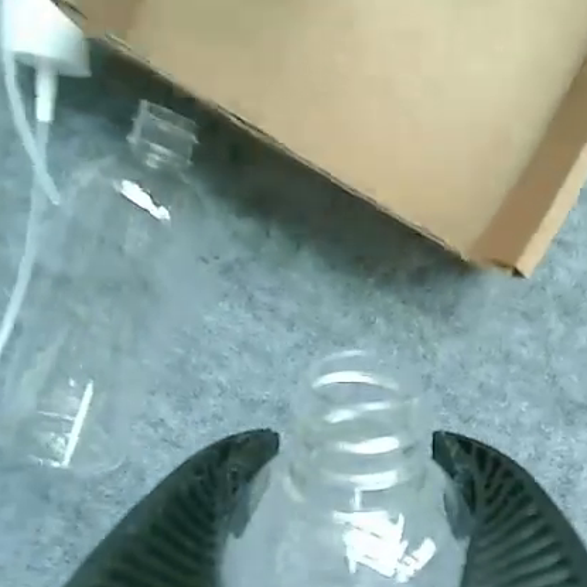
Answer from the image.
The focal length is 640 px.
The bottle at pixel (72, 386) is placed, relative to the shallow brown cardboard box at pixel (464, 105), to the left in this shot.
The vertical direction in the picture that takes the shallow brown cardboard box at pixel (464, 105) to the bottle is down.
